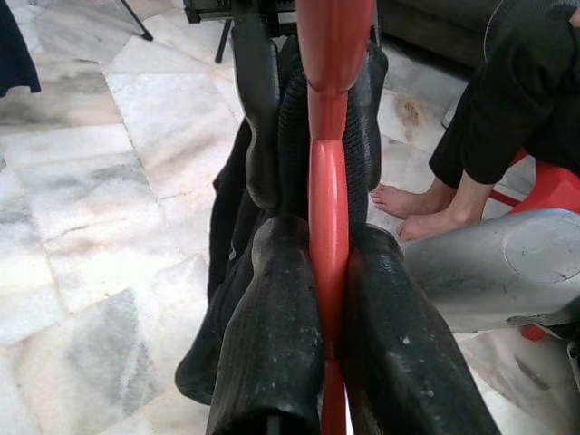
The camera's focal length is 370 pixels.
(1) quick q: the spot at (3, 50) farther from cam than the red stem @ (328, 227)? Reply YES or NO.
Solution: YES
